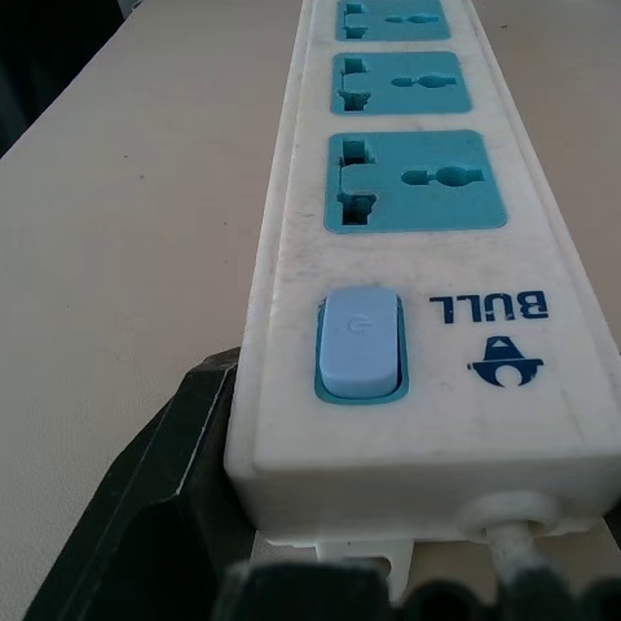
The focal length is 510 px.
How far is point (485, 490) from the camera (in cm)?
6.6
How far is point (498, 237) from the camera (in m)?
0.086
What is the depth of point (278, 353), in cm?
7.2
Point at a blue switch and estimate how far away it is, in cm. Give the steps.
Position in the image: (359, 361)
Edge pixels: (320, 342), (397, 342)
Apparent span = 397 - 320 = 77 px
True span ~ 1.0 cm
Distance from the camera = focal length * true span / apparent span = 510 * 1.0 / 77 = 6.6 cm
